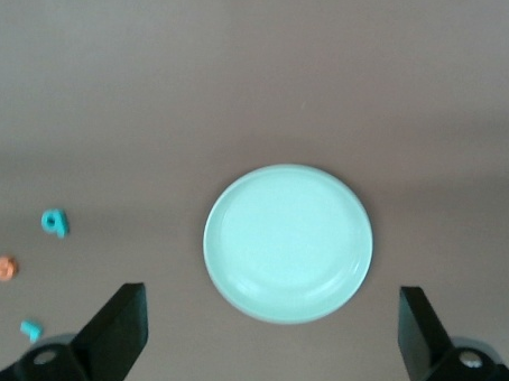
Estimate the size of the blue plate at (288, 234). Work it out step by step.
Actual span ≈ 19.8 cm
Opposite edges: (204, 244), (371, 244)
Span in the image = 371 − 204 = 167 px
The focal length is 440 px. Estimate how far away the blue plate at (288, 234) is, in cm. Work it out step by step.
Distance = focal length × actual span ÷ span in the image = 440 × 19.8 ÷ 167 = 52.2 cm
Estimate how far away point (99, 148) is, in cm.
51.4
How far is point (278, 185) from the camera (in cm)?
51.6
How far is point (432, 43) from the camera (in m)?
0.483
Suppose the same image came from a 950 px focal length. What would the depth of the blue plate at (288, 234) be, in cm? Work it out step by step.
Distance = focal length × actual span ÷ span in the image = 950 × 19.8 ÷ 167 = 112.6 cm
